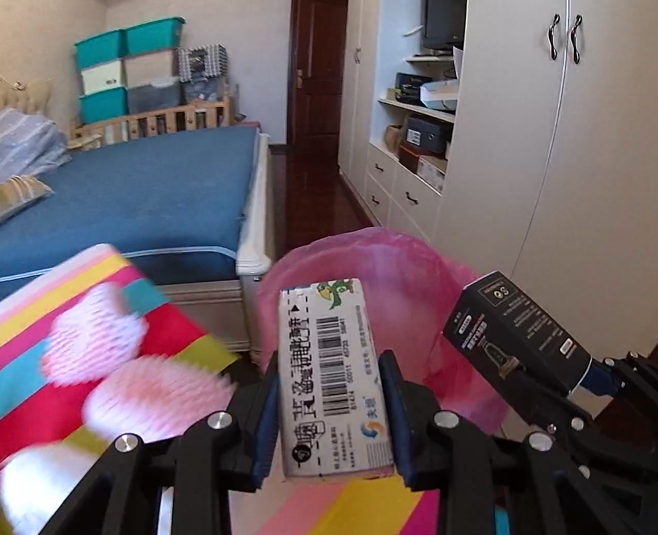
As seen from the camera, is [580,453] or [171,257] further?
[171,257]

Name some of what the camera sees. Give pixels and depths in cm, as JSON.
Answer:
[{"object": "white barcoded box", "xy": [333, 377], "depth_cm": 9.8}, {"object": "pink-lined trash bin", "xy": [377, 263], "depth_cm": 36.7}]

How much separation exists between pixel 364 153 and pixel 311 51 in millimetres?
1994

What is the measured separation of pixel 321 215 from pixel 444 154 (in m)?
1.196

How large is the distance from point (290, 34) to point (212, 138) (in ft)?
7.956

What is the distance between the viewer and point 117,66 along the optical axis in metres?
2.147

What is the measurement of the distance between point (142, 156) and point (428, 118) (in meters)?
1.386

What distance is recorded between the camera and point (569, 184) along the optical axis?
541 mm

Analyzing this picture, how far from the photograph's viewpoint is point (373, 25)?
63.61 inches

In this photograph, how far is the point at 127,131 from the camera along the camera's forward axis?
2532 millimetres

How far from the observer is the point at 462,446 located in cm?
6.2

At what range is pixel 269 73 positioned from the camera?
10.710ft

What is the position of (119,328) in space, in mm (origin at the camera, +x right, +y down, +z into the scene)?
(-151, 42, 191)

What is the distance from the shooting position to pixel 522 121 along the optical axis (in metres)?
0.655

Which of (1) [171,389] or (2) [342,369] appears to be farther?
(1) [171,389]

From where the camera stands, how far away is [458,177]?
1008 mm

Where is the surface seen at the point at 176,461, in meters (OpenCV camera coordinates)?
(-0.039, 0.048, 0.063)

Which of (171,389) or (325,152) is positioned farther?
(325,152)
